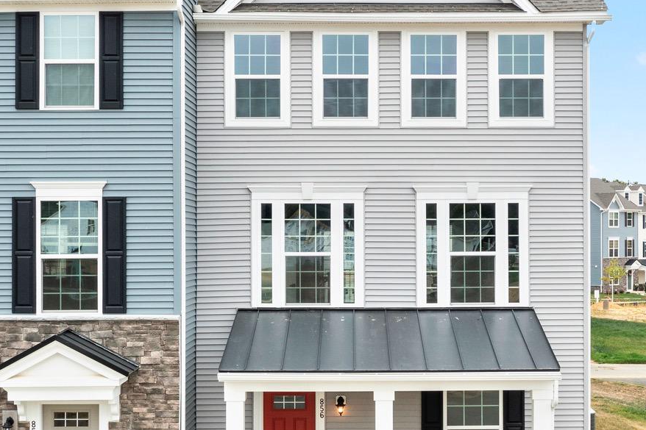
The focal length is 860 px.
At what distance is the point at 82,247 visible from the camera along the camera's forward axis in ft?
49.4

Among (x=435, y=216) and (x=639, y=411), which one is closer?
(x=435, y=216)

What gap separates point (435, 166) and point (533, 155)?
1850mm

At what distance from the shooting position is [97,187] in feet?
49.2

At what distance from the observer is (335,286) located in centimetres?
1609

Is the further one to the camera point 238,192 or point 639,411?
point 639,411

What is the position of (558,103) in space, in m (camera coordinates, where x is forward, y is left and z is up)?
(15.97, -4.41, 2.08)

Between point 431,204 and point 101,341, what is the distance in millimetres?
6346

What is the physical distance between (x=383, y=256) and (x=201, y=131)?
4094 millimetres

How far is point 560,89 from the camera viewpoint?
16.0m

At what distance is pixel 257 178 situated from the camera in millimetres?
16235

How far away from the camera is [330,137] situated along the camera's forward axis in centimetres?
1622

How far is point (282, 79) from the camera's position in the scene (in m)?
16.3

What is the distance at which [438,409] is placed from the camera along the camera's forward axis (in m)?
15.7

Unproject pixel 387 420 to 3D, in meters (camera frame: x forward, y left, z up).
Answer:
(13.91, -1.06, -3.36)

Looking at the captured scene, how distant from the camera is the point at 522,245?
1591 cm

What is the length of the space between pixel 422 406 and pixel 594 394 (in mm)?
14370

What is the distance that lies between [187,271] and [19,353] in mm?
3052

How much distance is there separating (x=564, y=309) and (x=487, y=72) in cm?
466

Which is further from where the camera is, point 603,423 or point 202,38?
point 603,423

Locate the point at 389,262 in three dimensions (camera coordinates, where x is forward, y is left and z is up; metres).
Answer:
(16.08, -1.26, -0.88)
